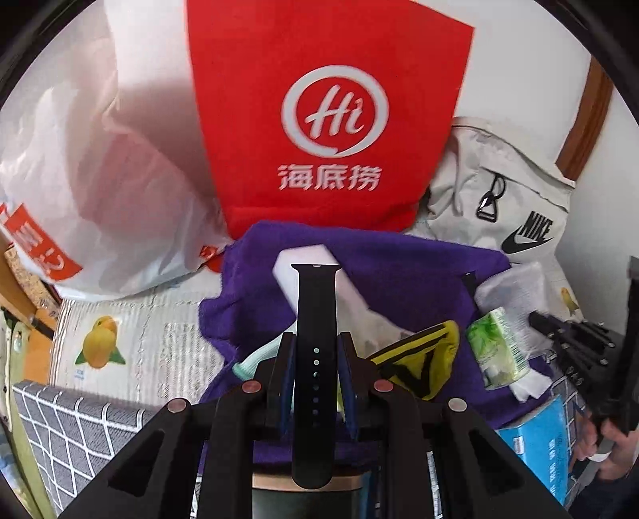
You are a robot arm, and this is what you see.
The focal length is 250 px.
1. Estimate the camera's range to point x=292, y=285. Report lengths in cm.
21.2
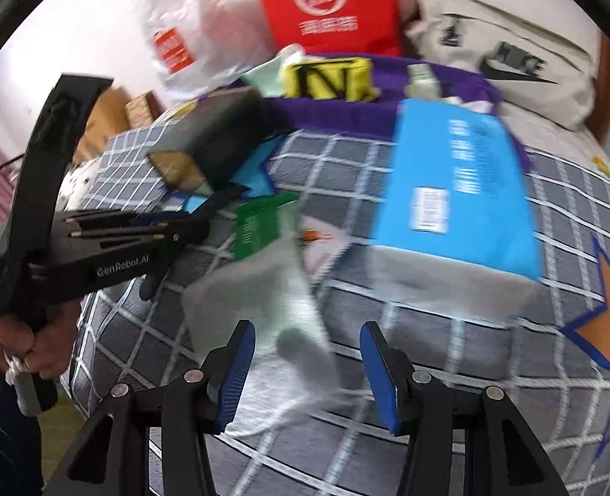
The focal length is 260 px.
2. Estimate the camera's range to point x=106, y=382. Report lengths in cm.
14.5
